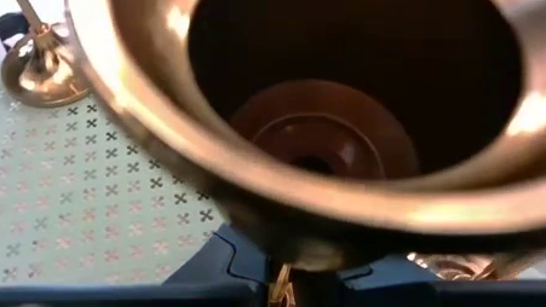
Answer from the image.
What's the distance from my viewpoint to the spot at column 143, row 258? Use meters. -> 0.176 meters
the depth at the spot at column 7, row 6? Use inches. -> 17.2 inches
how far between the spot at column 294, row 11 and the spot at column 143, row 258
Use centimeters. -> 12.8 centimeters
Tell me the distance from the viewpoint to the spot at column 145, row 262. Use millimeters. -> 175 millimeters
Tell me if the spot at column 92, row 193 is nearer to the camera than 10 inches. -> yes
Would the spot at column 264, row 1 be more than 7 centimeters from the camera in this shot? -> yes
